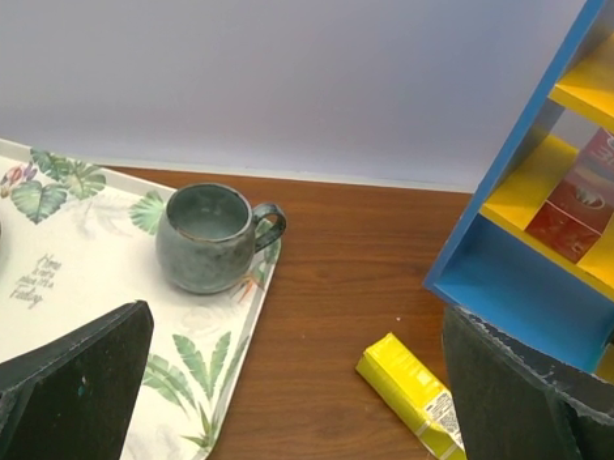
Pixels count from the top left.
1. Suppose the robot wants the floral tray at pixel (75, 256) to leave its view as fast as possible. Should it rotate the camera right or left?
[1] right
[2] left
[1] right
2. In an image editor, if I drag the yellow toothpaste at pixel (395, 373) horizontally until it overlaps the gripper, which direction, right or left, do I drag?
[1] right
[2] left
[2] left
